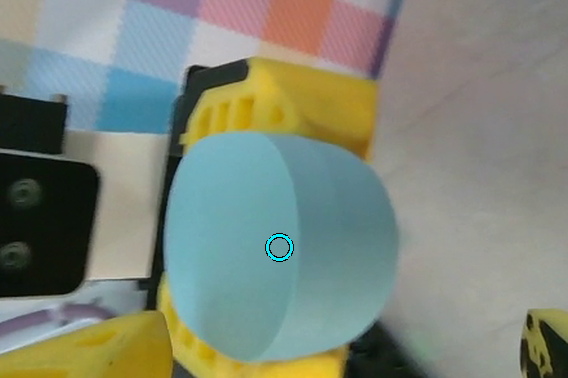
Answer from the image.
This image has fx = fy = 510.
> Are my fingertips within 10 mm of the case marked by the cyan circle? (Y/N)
N
